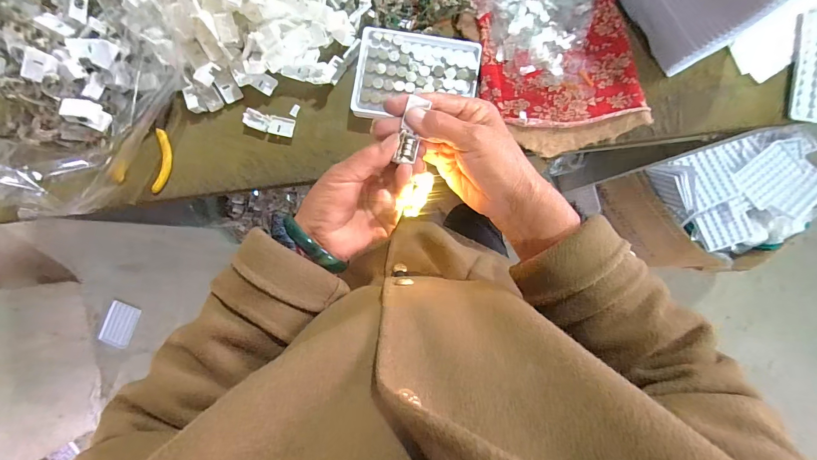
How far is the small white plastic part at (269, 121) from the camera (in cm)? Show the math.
Opposite edges: (242, 116), (294, 129)
True size ~ 6.0 cm
Size in pixels = sqrt((294 - 242)**2 + (129 - 116)**2) = 54 px
Focal length ~ 350 px
Depth = focal length * true size / size in pixels = 350 * 6.0 / 54 = 38.9 cm
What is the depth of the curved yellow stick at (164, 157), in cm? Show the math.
Opposite edges: (162, 128), (157, 194)
True size ~ 7.4 cm
Size in pixels = sqrt((162 - 157)**2 + (194 - 128)**2) = 66 px
Depth = focal length * true size / size in pixels = 350 * 7.4 / 66 = 39.2 cm
